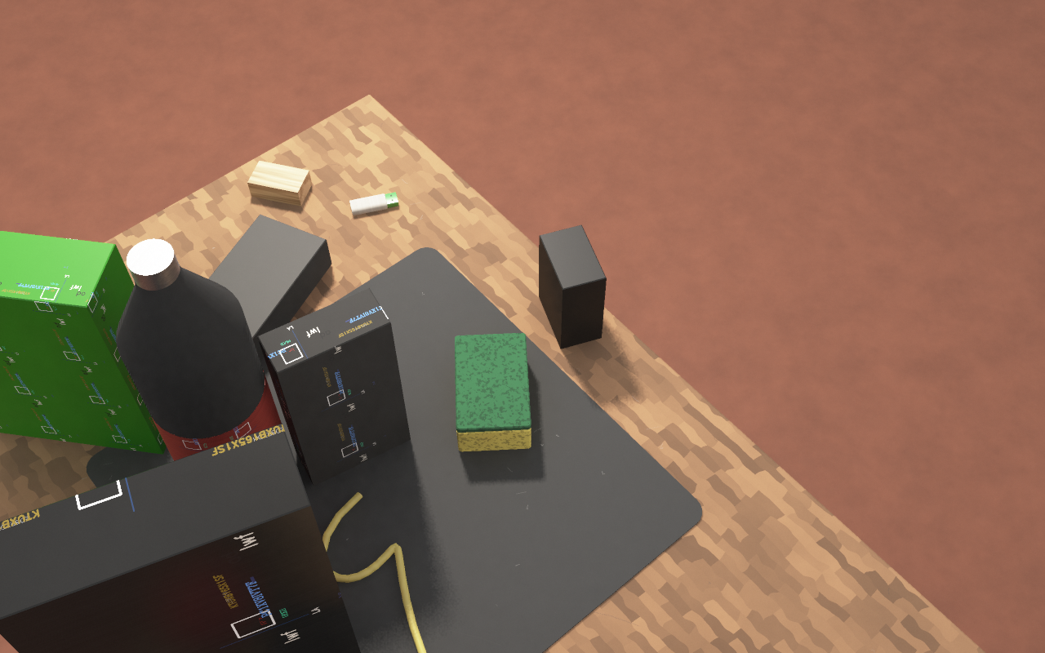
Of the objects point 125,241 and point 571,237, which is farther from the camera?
point 125,241

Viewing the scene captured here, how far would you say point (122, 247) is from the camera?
3.795ft

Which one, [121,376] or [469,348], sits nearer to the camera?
[121,376]

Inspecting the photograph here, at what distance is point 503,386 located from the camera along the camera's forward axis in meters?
1.010

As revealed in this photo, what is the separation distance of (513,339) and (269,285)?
0.769 feet

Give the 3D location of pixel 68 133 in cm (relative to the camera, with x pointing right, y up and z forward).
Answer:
(-83.9, 35.7, 215.6)

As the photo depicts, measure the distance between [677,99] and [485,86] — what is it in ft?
1.194

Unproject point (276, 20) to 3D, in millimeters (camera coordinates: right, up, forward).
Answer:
(-492, 612, 2335)

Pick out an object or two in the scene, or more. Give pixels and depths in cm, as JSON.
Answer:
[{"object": "box", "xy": [338, 384], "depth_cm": 90.6}, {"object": "plug", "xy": [374, 203], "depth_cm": 117.6}]

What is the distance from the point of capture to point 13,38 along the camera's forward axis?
230.9cm

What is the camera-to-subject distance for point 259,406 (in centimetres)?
86.8

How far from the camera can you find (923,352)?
186.0 cm

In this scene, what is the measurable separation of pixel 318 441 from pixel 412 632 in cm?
17.0

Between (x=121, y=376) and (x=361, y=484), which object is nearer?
(x=121, y=376)

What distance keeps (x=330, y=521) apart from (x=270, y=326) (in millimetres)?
197

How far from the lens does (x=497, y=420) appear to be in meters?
0.990

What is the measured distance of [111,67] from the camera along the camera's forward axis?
2.259 m

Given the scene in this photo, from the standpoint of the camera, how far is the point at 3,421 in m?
1.013
